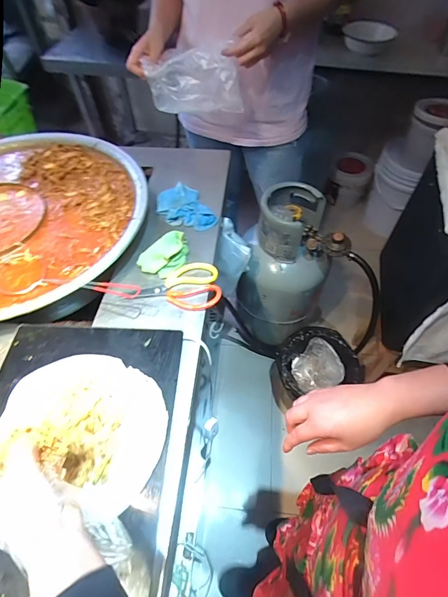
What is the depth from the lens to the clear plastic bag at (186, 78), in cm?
79.8
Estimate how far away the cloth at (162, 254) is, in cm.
70.6
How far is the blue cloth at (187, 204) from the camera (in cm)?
79.2
